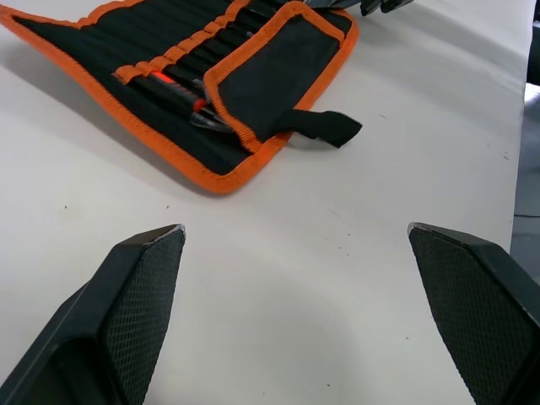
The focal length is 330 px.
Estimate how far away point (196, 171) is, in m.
0.17
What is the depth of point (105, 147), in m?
0.18
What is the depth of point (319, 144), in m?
0.21
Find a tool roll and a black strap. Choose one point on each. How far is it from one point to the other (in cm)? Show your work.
Tool roll: pixel (213, 80), depth ≈ 20.2 cm
Black strap: pixel (332, 126), depth ≈ 20.9 cm
Offset across the image ≈ 7.9 cm
Depth offset = 20.9 − 20.2 = 0.7 cm
Distance = √(offset across the image² + depth offset²) = √(7.9² + 0.7²) = 7.9 cm
